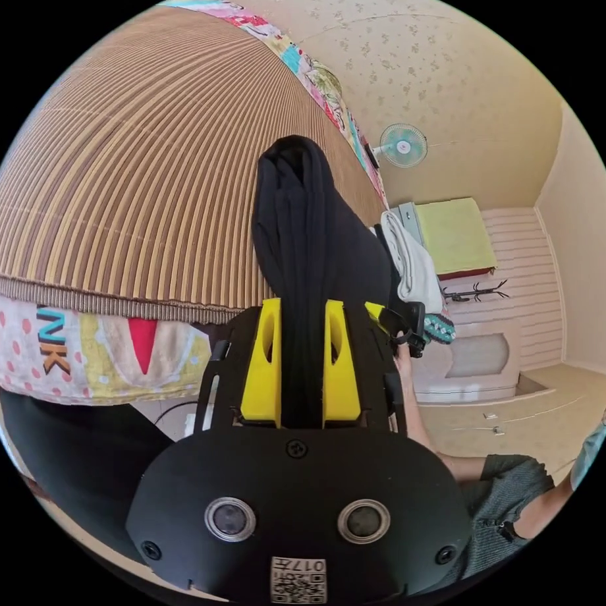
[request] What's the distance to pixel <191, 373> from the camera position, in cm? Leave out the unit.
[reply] 15.3
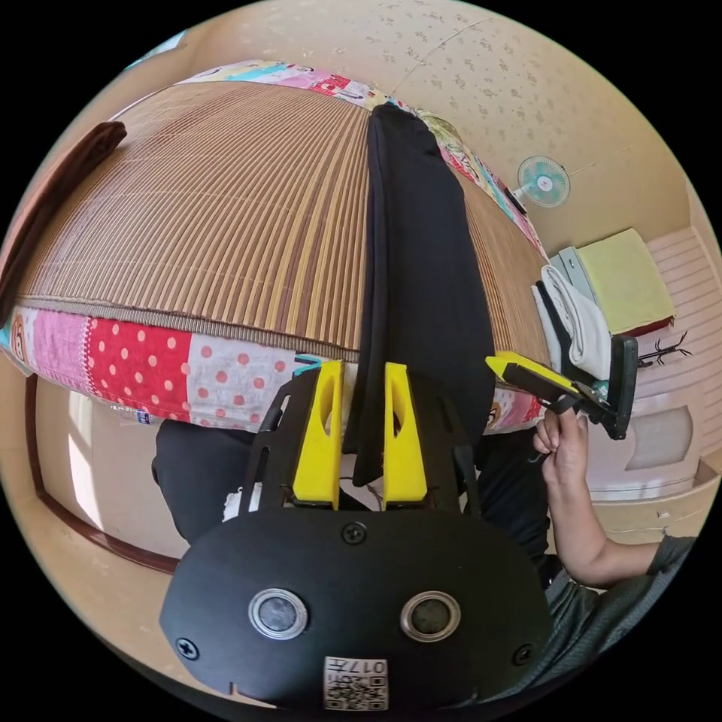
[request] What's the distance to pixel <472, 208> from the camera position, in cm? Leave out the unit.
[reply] 53.8
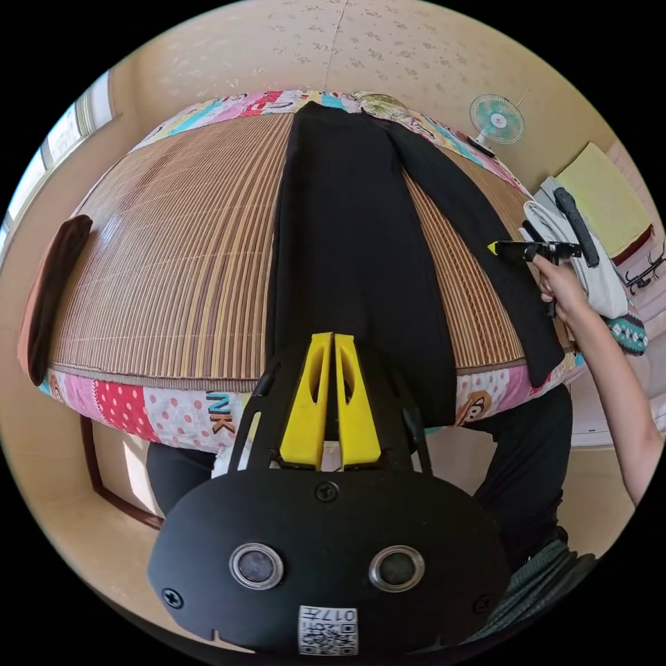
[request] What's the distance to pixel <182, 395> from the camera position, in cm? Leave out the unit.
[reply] 17.2
